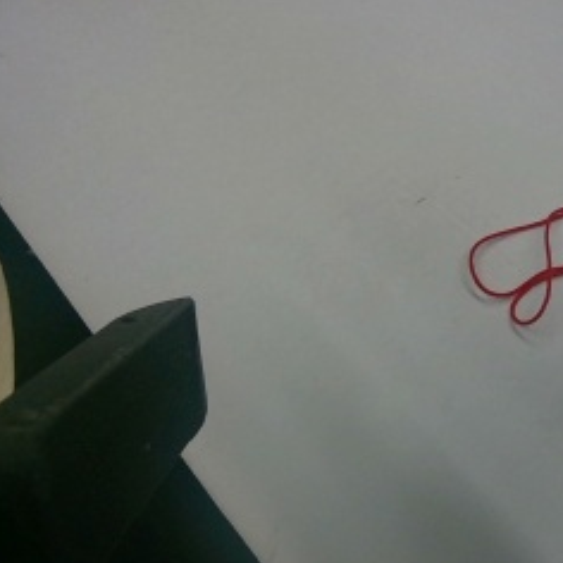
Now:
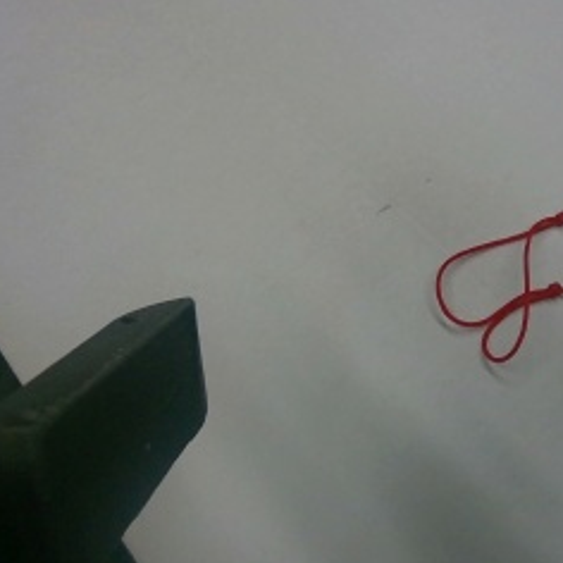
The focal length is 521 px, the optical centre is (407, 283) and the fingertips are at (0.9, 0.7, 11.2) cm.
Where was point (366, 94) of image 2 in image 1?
[398, 103]
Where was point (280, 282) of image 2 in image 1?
[329, 262]
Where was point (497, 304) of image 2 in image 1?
[522, 278]
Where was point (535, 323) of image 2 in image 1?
[556, 294]
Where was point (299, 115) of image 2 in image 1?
[339, 121]
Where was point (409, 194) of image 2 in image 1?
[441, 188]
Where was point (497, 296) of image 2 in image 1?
[522, 272]
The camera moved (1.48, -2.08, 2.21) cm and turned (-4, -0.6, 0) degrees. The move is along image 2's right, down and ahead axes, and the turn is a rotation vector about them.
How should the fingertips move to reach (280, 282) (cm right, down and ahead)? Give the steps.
Same point in image 1: (329, 262)
Lens distortion: small
With the camera's turn undone = (329, 262) rotated by (4, 0.6, 0) degrees = (334, 225)
Parallax in y = 225 - 282 = -57 px
Pixels from centre = 225 - 283 = -58 px
Depth = (focal length × move down - pixels from centre × move ahead) / parallax = (521 × (-2.08) - (-58) × 2.21) / (-57) = (-1083.68 - (-128.18)) / (-57) = -955.5 / (-57) = 16.8 cm
Right of the camera = (x - centre x) × depth / focal length = (280 - 407) × 16.8 / 521 = -4.1 cm
Down from the camera = (y - centre y) × depth / focal length = (282 - 283) × 16.8 / 521 = 0.0 cm
Offset = (right, down, depth) - fingertips = (-4.1, 0.0, 16.8) - (0.9, 0.7, 11.2) = (-5.0, -0.7, 5.6) cm
Would the fingertips close on that exact spot? no
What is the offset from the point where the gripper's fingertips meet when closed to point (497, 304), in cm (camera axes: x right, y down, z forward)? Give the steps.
Same point in image 1: (522, 278)
Lens distortion: small
With the camera's turn undone = (522, 278) rotated by (4, 0.6, 0) degrees = (528, 241)
Parallax in y = 241 - 304 = -63 px
Pixels from centre = 241 - 283 = -42 px
Depth = (focal length × move down - pixels from centre × move ahead) / parallax = (521 × (-2.08) - (-42) × 2.21) / (-63) = (-1083.68 - (-92.82)) / (-63) = -990.86 / (-63) = 15.7 cm
Right of the camera = (x - centre x) × depth / focal length = (497 - 407) × 15.7 / 521 = 2.7 cm
Down from the camera = (y - centre y) × depth / focal length = (304 - 283) × 15.7 / 521 = 0.6 cm
Offset = (right, down, depth) - fingertips = (2.7, 0.6, 15.7) - (0.9, 0.7, 11.2) = (1.8, -0.1, 4.5) cm
Would the fingertips close on that exact spot? no
